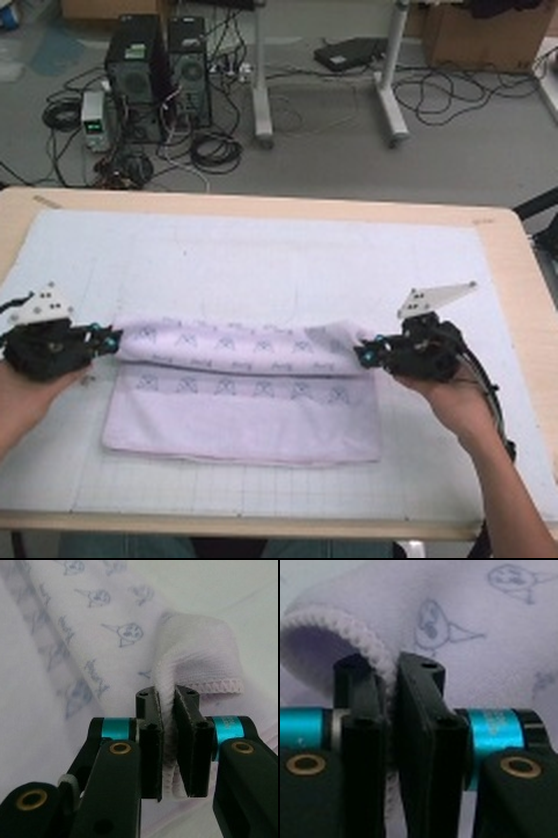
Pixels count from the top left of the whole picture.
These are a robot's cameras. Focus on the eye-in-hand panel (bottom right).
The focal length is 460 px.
(1) Give me the range from the camera to the point at 516,722. I need it in millimeters. Roughly is fine.
Solution: The point at 516,722 appears at a camera distance of 89 millimetres.
(2) Of the point at 342,626 and the point at 440,836, which sits deeper in the scene?
Solution: In this photo, of the point at 342,626 and the point at 440,836, the more distant one is the point at 342,626.
(3) Depth of the point at 402,722 from the viewer? I need it in millimeters. Roughly is fine.
Solution: From where the picture was taken, the point at 402,722 is about 98 millimetres away.
(4) Can you tell how far the point at 378,743 is from the camera? I need it in millimeters. Roughly is fine.
Solution: The camera is separated from the point at 378,743 by 80 millimetres.
(5) depth from camera for the point at 552,730
I need it in millimeters. Roughly is fine.
Solution: As far as I can tell, the point at 552,730 is 192 millimetres from the camera.
(6) I want to know how far the point at 516,722 is from the point at 402,722. I need it in millimeters. Roughly is fine.
Solution: The 3D distance between the point at 516,722 and the point at 402,722 comes to 23 millimetres.
(7) Compute the depth of the point at 508,762 in camera coordinates. I need it in millimeters. Roughly is fine.
Solution: The z-distance from the camera to the point at 508,762 is 77 millimetres.
(8) In the actual world, the point at 378,743 is how far from the point at 508,762? I need it in millimeters. Roughly is fine.
Solution: Taking depth into account, the point at 378,743 and the point at 508,762 are 21 millimetres apart.
